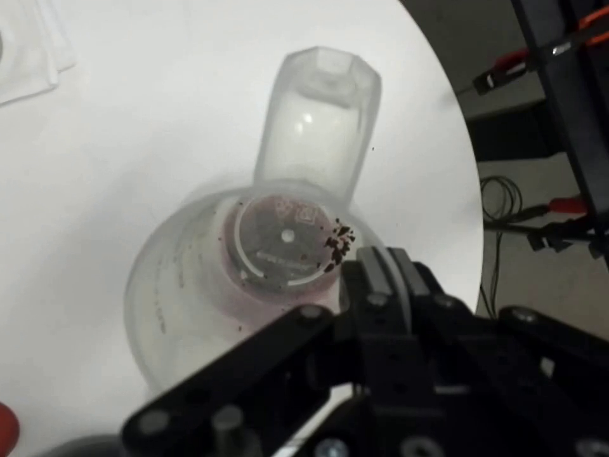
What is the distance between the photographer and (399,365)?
96 millimetres

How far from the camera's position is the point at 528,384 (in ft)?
0.300

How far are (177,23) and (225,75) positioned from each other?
8.1 cm

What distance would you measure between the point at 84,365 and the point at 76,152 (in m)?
0.260

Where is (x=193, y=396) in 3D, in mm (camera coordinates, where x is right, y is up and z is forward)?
(-22, -33, 90)

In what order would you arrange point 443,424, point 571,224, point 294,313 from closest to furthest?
1. point 443,424
2. point 294,313
3. point 571,224

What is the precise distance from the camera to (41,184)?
54.2 cm

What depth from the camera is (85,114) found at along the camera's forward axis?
0.541m

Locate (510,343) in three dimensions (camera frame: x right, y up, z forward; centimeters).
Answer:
(4.6, -2.6, 10.5)

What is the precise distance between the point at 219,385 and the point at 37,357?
22.58 inches

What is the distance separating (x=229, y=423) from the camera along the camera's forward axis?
8.5cm

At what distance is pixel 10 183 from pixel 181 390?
1.825 ft

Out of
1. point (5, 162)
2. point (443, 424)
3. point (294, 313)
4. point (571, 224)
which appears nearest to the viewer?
point (443, 424)

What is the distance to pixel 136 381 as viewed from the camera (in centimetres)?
57.5

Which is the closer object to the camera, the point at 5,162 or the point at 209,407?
the point at 209,407

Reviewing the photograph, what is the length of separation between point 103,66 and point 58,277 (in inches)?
10.06

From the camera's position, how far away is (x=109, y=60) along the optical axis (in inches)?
21.26

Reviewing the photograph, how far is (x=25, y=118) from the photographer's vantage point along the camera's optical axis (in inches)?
21.06

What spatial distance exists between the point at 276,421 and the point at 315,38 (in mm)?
530

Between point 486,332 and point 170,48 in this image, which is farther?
point 170,48

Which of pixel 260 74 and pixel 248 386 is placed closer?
pixel 248 386

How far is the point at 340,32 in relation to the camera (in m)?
0.562

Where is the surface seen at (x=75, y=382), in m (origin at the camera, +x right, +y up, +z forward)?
(-0.283, -0.190, 0.568)
